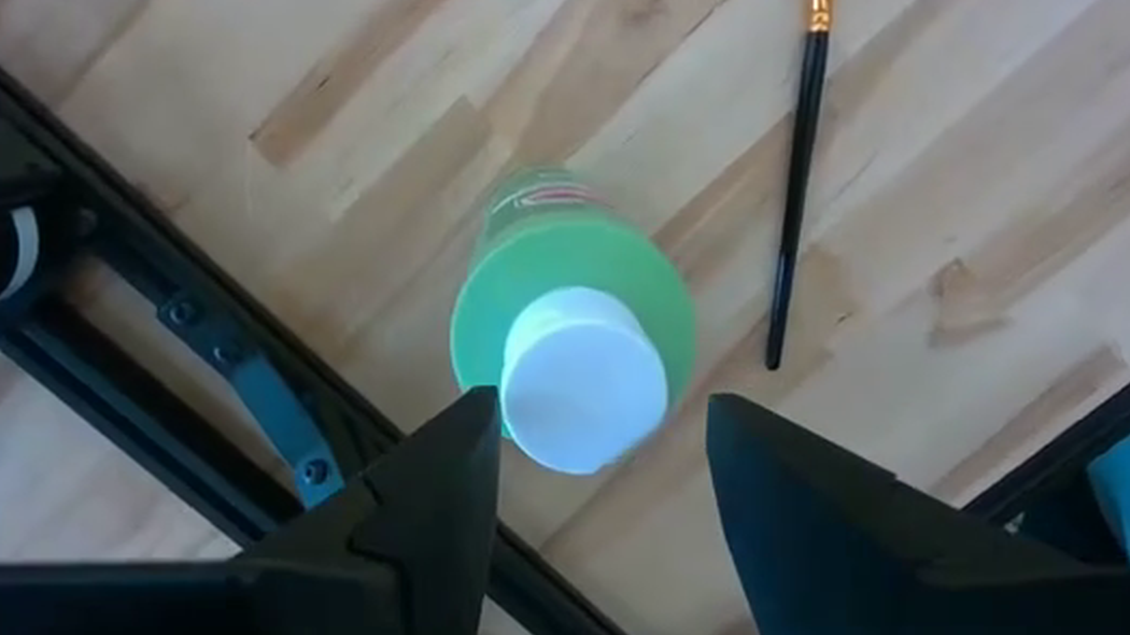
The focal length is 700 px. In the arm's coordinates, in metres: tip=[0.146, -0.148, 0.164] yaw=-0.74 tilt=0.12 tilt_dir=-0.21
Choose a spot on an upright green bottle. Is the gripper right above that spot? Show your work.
Upright green bottle: at (569, 323)
Where the gripper would land: (606, 418)
Offset right in the image ≈ -0.006 m
Offset up in the image ≈ 0.017 m
Image right, in the arm's axes = (cos(yaw), sin(yaw)) = (cos(-0.74), sin(-0.74)) = (0.738, -0.674)
Image up, in the arm's axes = (-sin(yaw), cos(yaw)) = (0.674, 0.738)
Move = offset right · image right + offset up · image up = -0.006 · (0.738, -0.674) + 0.017 · (0.674, 0.738) = (0.007, 0.017) m
Target = tip + move = (0.146, -0.148) + (0.007, 0.017) = (0.153, -0.131) m
Distance to move = √(0.007² + 0.017²) = 0.018 m
Lined up (within 0.02 m)? 0.018 < 0.02, so yes
